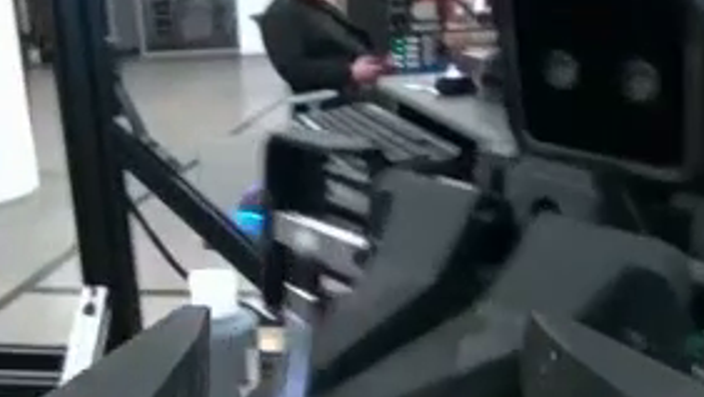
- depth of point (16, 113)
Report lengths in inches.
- I'd say 172.7 inches.
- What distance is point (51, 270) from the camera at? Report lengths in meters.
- Depth: 3.443 meters.
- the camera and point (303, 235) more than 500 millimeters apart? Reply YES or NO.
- NO
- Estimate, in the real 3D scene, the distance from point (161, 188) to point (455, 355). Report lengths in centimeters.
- Looks like 49.0 centimeters.
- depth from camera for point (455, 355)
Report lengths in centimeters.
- The depth is 13.9 centimeters.
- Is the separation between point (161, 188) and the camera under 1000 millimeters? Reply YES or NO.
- YES
